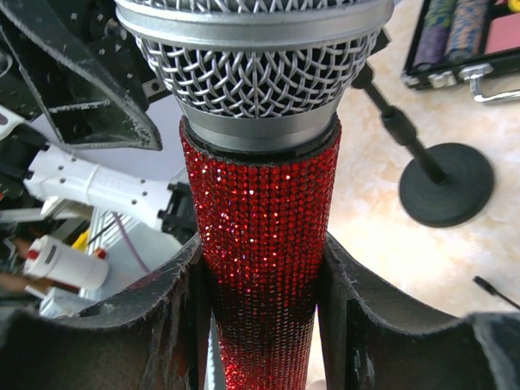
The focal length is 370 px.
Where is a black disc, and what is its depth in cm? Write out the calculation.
Pixel: (442, 204)
Edge pixels: (408, 213), (485, 157)
Apparent span = sqrt((485 - 408)**2 + (213 - 157)**2) = 95 px
Real span ~ 10.6 cm
Distance = focal length * real span / apparent span = 370 * 10.6 / 95 = 41.3 cm
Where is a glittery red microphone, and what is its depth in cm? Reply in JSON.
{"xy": [254, 44], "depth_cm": 5.8}
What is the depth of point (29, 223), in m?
2.909
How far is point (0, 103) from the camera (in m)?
0.320
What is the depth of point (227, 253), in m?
0.094
